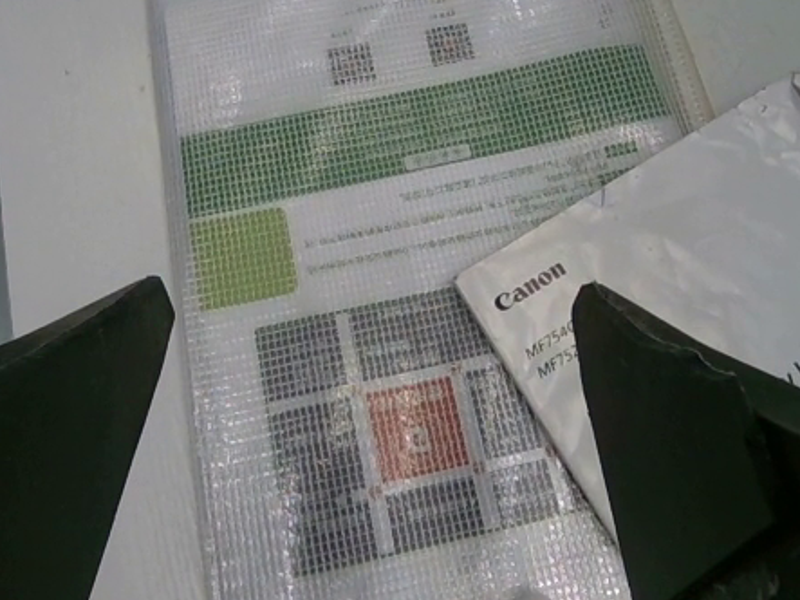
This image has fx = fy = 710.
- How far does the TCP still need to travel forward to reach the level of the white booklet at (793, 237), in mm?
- 84mm
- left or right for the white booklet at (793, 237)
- right
